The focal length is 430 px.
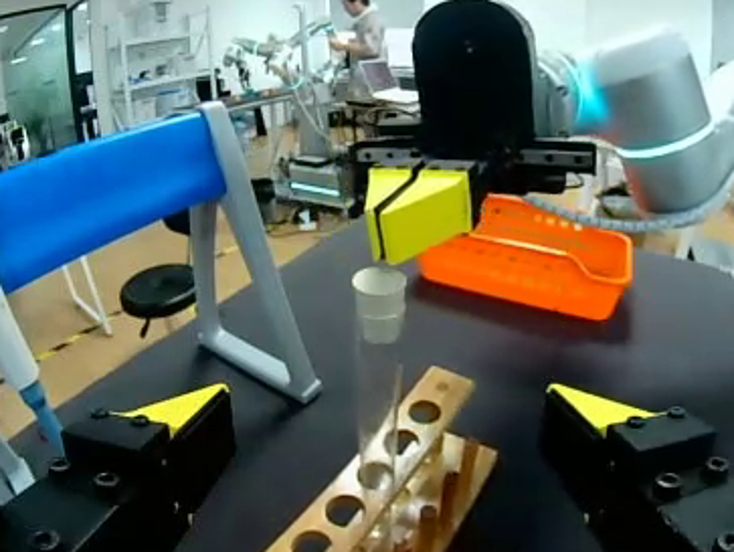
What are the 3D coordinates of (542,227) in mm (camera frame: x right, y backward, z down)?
(260, -594, -68)

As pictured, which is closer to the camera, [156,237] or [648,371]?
[648,371]

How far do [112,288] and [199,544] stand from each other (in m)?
2.26

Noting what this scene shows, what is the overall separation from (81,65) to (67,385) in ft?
15.59

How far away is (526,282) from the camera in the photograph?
1.647ft

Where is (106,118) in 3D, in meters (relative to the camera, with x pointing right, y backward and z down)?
(-2.938, -3.910, -1.674)

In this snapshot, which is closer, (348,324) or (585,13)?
(348,324)

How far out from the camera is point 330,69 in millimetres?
3010

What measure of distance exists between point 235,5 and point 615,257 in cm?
558.6

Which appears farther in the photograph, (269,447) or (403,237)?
(269,447)

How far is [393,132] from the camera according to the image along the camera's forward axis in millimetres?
240

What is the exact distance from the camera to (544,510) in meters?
0.28

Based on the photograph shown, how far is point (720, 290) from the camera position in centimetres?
50.4

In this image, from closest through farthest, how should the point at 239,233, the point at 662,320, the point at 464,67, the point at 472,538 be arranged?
the point at 464,67
the point at 472,538
the point at 239,233
the point at 662,320

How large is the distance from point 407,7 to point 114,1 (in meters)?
3.74

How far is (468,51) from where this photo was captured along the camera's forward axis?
19.9 centimetres

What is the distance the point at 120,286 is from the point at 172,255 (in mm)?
416

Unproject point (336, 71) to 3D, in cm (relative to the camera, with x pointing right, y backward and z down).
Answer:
(-24.5, -303.2, -156.2)

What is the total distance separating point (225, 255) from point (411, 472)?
2.29 metres

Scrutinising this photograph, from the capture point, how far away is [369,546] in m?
0.26

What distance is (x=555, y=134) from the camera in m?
0.26

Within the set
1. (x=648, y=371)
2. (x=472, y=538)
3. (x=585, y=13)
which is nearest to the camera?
(x=472, y=538)

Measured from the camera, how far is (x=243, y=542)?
0.27 m
